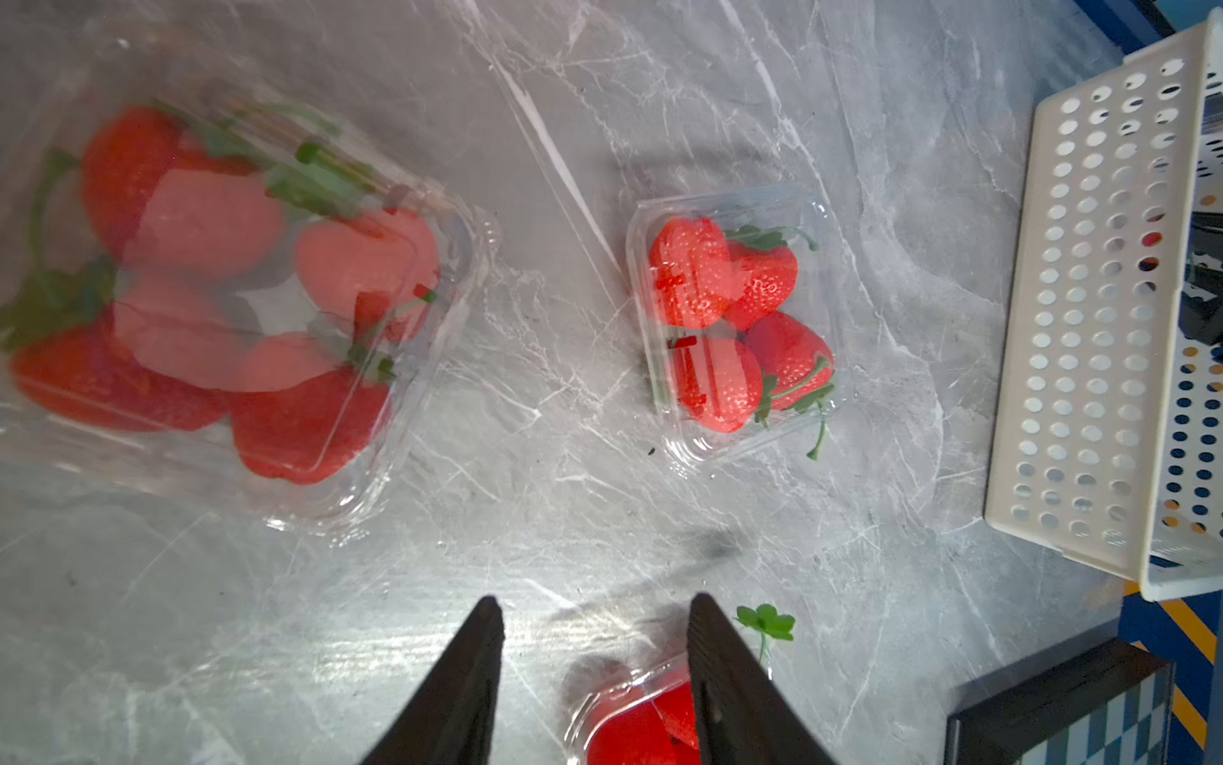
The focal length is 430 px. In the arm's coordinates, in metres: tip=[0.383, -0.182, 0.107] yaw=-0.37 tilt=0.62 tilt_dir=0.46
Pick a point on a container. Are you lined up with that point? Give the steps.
Container: at (239, 275)
Where the gripper would land if lowered vertically: (505, 501)
Offset right in the image ≈ -0.076 m
Offset up in the image ≈ 0.075 m
Image right, in the arm's axes = (cos(yaw), sin(yaw)) = (cos(-0.37), sin(-0.37)) = (0.932, -0.362)
Image up, in the arm's axes = (-sin(yaw), cos(yaw)) = (0.362, 0.932)
Move = offset right · image right + offset up · image up = -0.076 · (0.932, -0.362) + 0.075 · (0.362, 0.932) = (-0.044, 0.097) m
Goal = tip + move = (0.383, -0.182) + (-0.044, 0.097) = (0.339, -0.085) m
Distance to move = √((-0.044)² + 0.097²) = 0.107 m
Lined up (within 0.02 m)? 0.107 ≥ 0.02, so no
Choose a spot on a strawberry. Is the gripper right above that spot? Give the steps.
Strawberry: at (715, 364)
Where the gripper would land if lowered vertically: (505, 501)
Offset right in the image ≈ 0.076 m
Offset up in the image ≈ 0.053 m
Image right, in the arm's axes = (cos(yaw), sin(yaw)) = (cos(-0.37), sin(-0.37)) = (0.932, -0.362)
Image up, in the arm's axes = (-sin(yaw), cos(yaw)) = (0.362, 0.932)
Move = offset right · image right + offset up · image up = 0.076 · (0.932, -0.362) + 0.053 · (0.362, 0.932) = (0.090, 0.022) m
Goal = tip + move = (0.383, -0.182) + (0.090, 0.022) = (0.473, -0.160) m
Distance to move = √(0.090² + 0.022²) = 0.093 m
Lined up (within 0.02 m)? 0.093 ≥ 0.02, so no
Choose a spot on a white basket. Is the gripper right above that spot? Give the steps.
White basket: at (1097, 364)
Where the gripper would land if lowered vertically: (505, 501)
Offset right in the image ≈ 0.366 m
Offset up in the image ≈ 0.053 m
Image right, in the arm's axes = (cos(yaw), sin(yaw)) = (cos(-0.37), sin(-0.37)) = (0.932, -0.362)
Image up, in the arm's axes = (-sin(yaw), cos(yaw)) = (0.362, 0.932)
Move = offset right · image right + offset up · image up = 0.366 · (0.932, -0.362) + 0.053 · (0.362, 0.932) = (0.360, -0.083) m
Goal = tip + move = (0.383, -0.182) + (0.360, -0.083) = (0.743, -0.265) m
Distance to move = √(0.360² + (-0.083)²) = 0.369 m
Lined up (within 0.02 m)? 0.369 ≥ 0.02, so no
